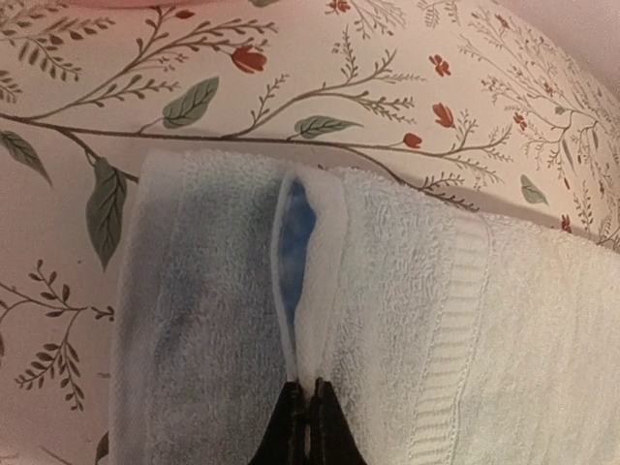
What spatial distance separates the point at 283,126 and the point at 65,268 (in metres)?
0.100

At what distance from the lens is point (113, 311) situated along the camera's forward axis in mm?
96

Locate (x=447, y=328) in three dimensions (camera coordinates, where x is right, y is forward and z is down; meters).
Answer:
(0.055, 0.117, 0.040)

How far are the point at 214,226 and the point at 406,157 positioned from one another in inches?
3.66

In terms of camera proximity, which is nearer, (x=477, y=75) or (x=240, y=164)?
(x=240, y=164)

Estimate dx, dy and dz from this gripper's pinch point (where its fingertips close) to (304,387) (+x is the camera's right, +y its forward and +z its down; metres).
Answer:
(-0.001, 0.005, 0.000)

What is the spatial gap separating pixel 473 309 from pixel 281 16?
16.5 cm

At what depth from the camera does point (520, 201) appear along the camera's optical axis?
17.0 cm

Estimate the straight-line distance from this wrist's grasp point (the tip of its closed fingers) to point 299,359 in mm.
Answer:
13

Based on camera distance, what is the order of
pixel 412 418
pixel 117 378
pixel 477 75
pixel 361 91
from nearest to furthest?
pixel 117 378 < pixel 412 418 < pixel 361 91 < pixel 477 75

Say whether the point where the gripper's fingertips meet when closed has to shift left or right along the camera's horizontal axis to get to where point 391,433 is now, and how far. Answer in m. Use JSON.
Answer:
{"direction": "right", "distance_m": 0.032}

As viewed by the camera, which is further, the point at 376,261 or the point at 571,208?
the point at 571,208

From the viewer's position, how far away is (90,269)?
9.7 cm

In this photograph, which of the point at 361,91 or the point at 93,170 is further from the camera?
the point at 361,91

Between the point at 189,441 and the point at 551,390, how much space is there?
0.614ft

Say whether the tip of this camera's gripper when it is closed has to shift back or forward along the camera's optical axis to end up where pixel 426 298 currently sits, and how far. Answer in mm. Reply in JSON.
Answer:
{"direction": "forward", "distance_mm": 25}

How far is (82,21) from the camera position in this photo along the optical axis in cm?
11.2

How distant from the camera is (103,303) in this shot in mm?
96

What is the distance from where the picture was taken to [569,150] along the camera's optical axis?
21.1cm

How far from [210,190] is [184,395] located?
69 mm

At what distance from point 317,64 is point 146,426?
16.4 cm

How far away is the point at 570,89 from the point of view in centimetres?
24.7

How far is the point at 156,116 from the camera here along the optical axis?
0.378 ft

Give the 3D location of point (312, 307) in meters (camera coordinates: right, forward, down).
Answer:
(0.002, 0.109, 0.027)

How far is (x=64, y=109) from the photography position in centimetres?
10.3

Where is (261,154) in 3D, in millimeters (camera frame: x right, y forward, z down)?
(-18, 125, -28)

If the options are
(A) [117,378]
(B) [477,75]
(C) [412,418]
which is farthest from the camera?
(B) [477,75]
